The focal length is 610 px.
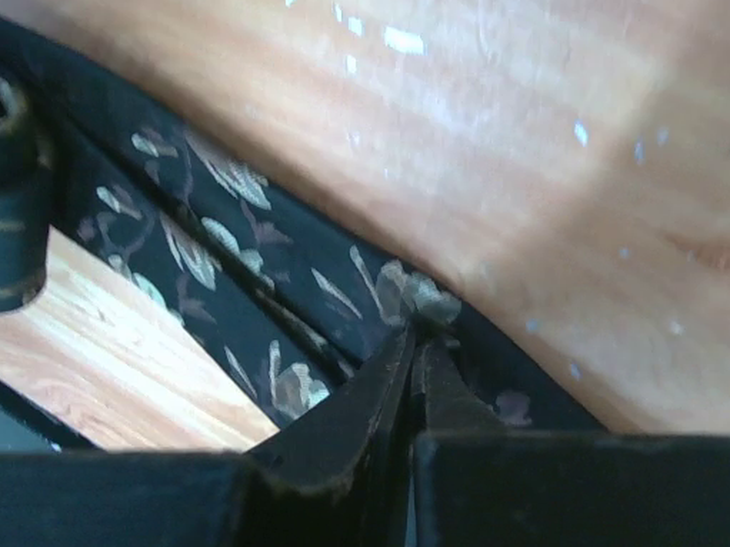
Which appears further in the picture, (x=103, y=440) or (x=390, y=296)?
(x=103, y=440)

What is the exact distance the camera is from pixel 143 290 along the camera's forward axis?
0.182 metres

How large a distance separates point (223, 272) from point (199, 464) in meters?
0.129

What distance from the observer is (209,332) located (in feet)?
0.571

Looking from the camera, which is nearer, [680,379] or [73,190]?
[680,379]

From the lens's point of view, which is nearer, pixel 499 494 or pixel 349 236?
pixel 499 494

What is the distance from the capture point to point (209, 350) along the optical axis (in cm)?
17.7

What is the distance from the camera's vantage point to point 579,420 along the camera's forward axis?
13.6 centimetres

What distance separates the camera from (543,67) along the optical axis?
0.351 feet

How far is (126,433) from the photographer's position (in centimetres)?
25.4

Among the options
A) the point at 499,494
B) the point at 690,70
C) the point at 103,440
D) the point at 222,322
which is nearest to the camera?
the point at 499,494

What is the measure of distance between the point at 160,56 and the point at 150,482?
138mm

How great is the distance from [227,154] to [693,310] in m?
0.110

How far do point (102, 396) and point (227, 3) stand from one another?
0.562 feet

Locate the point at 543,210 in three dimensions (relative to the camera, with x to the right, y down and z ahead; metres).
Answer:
(0.036, -0.013, 0.120)

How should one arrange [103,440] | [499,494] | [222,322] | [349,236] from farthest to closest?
[103,440], [222,322], [349,236], [499,494]

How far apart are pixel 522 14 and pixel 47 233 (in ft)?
0.443

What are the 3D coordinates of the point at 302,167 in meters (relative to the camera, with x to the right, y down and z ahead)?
(-0.014, -0.025, 0.146)

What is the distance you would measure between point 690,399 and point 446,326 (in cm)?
5.5

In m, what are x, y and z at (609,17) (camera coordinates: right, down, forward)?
(0.041, -0.043, 0.098)

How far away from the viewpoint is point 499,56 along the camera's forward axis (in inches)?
4.34

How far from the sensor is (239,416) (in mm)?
210

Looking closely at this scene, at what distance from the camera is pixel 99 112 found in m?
0.161
